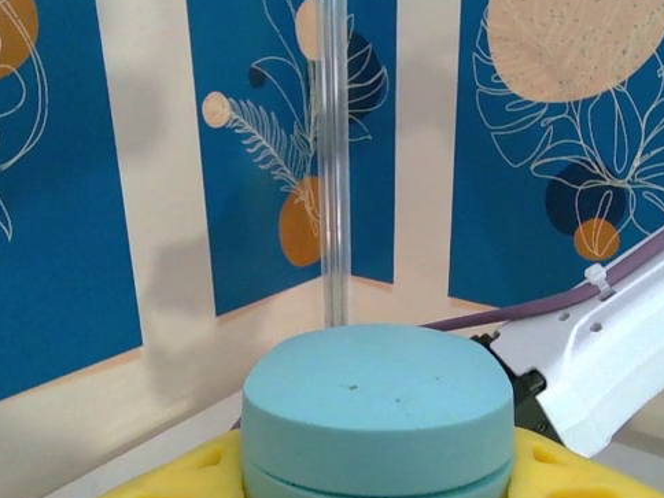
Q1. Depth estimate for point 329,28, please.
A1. About 91.6 centimeters

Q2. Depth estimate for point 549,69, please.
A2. About 72.9 centimeters

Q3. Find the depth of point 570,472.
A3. About 6.9 centimeters

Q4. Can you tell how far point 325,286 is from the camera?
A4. About 104.0 centimeters

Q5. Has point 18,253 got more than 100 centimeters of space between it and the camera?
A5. No

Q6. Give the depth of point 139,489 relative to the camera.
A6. About 7.0 centimeters

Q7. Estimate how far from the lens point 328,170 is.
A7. About 98.0 centimeters

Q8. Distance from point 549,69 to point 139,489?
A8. About 78.5 centimeters

